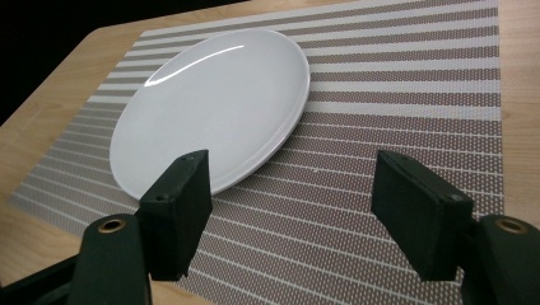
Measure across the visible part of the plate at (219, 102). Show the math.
Actual span ≈ 19.4 cm
Edges: (115, 180), (304, 54)
Span in pixels = sqrt((304 - 115)^2 + (180 - 54)^2) = 227 px
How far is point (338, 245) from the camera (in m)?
0.161
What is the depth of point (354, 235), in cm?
16.1
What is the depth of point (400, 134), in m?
0.186
